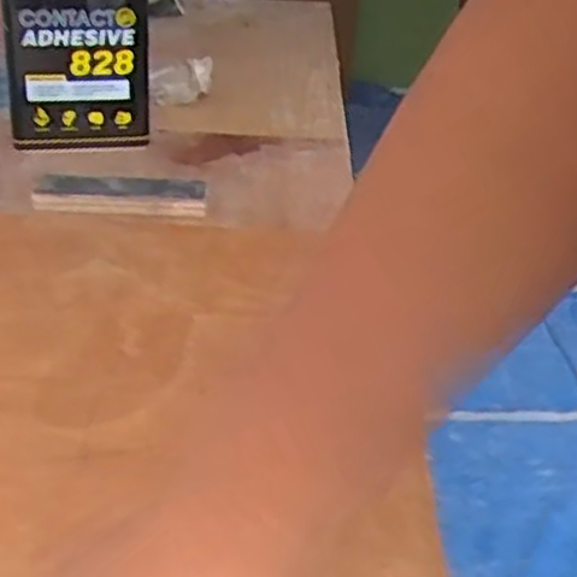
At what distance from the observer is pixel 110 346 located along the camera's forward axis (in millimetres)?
616

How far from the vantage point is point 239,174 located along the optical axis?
100.7 cm

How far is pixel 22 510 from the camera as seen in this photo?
0.46m

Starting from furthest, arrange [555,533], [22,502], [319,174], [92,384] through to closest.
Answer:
[555,533] → [319,174] → [92,384] → [22,502]

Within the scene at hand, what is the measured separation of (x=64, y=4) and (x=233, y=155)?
267 millimetres

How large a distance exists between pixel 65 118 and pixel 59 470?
0.64 meters

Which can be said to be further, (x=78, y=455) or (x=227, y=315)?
(x=227, y=315)

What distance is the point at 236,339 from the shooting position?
24.49 inches

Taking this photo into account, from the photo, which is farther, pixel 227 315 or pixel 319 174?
pixel 319 174

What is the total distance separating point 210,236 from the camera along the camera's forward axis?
81.0cm

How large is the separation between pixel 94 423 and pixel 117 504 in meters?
0.08

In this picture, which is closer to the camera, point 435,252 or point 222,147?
point 435,252

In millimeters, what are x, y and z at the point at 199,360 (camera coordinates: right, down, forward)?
(-62, 50, 595)

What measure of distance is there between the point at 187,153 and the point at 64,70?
0.576 ft

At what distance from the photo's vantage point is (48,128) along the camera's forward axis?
1.04m

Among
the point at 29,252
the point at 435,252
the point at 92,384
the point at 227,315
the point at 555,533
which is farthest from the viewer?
the point at 555,533

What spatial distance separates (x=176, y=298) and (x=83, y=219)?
0.20m

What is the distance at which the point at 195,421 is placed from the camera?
1.742ft

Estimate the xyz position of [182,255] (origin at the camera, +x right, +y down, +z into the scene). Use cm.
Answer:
(-9.4, -2.9, 76.5)

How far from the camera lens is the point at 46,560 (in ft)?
1.40

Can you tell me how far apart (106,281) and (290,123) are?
555 millimetres

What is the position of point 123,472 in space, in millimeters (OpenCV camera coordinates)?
(-94, 105, 492)

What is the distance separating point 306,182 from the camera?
0.98m
